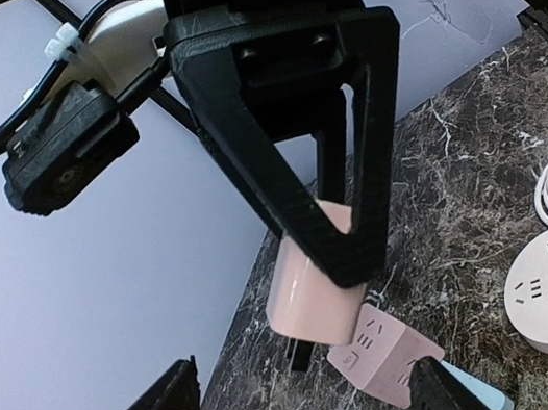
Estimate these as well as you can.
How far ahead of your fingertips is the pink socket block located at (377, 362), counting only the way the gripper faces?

0.099 m ahead.

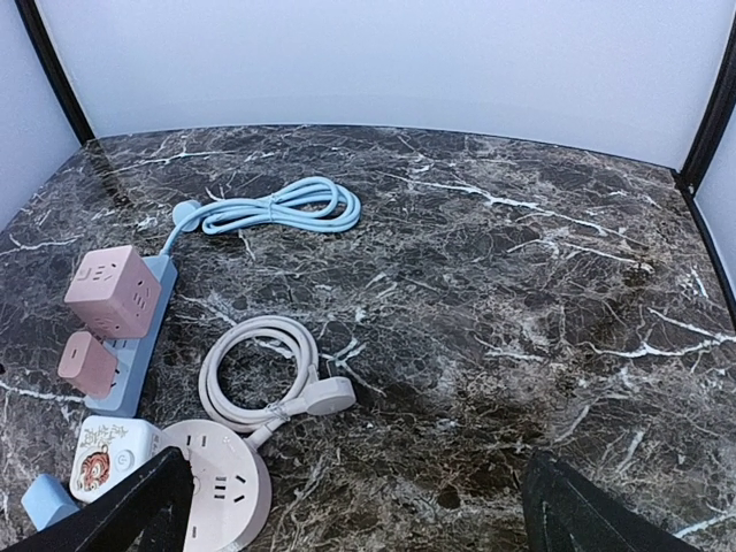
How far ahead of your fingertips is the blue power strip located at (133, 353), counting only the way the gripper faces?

0.181 m ahead.

